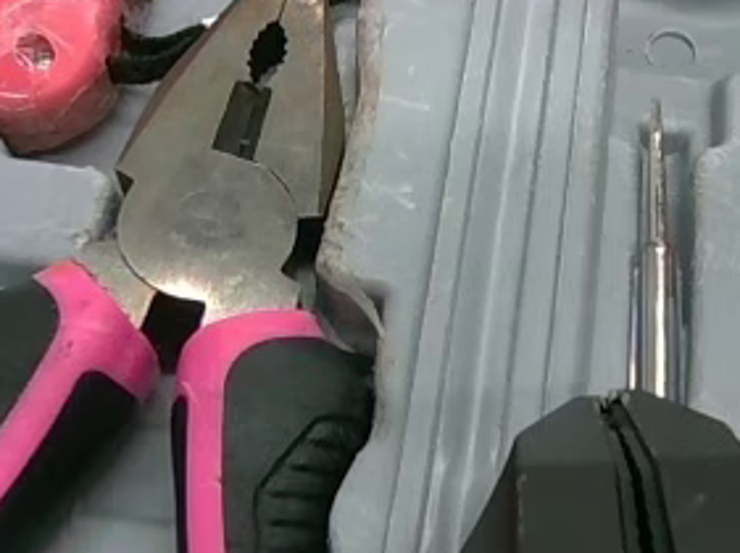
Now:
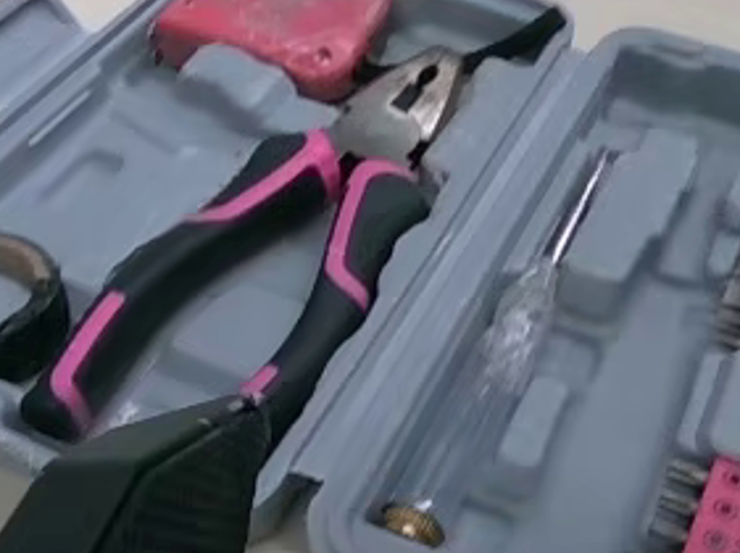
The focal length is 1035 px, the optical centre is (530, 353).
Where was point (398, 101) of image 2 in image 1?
[228, 132]
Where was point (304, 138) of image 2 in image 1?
[54, 296]
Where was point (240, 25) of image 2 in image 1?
out of view
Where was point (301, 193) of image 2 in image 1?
[83, 424]
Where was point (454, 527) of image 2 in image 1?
out of view
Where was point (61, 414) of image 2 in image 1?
out of view
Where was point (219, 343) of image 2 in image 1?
out of view
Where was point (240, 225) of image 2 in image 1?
out of view
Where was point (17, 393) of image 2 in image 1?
out of view
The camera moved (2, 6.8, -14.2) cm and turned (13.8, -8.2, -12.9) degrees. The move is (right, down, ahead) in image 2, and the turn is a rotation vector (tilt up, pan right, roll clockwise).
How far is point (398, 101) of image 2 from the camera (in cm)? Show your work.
Same point in image 1: (228, 132)
Lens distortion: small
Corrected for the turn = (228, 132) rotated by (-13.8, 8.2, 12.9) degrees = (415, 343)
Disparity in y = 343 - 101 = 242 px
Pixels from centre = 343 - 353 = -10 px
Depth = (focal length × move down - pixels from centre × move ahead) / disparity = (1035 × 6.8 - (-10) × (-14.2)) / 242 = (7038 - 142) / 242 = 6896 / 242 = 28.5 cm
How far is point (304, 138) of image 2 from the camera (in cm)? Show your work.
Same point in image 1: (54, 296)
Lens distortion: small
Corrected for the turn = (54, 296) rotated by (-13.8, 8.2, 12.9) degrees = (217, 458)
Disparity in y = 458 - 138 = 320 px
Pixels from centre = 458 - 353 = 105 px
Depth = (focal length × move down - pixels from centre × move ahead) / disparity = (1035 × 6.8 - 105 × (-14.2)) / 320 = (7038 - (-1491)) / 320 = 8529 / 320 = 26.7 cm
